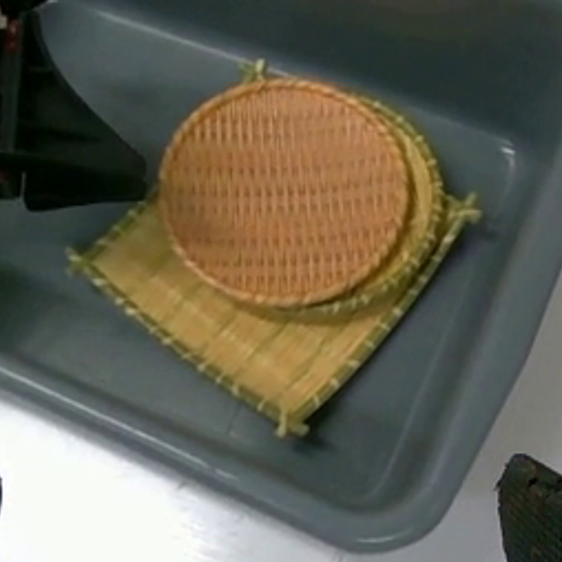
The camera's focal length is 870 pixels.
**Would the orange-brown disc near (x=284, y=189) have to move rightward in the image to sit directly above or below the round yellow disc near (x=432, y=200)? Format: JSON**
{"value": "yes"}

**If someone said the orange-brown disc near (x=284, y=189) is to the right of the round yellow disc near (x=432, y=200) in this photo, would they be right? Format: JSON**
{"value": "no"}

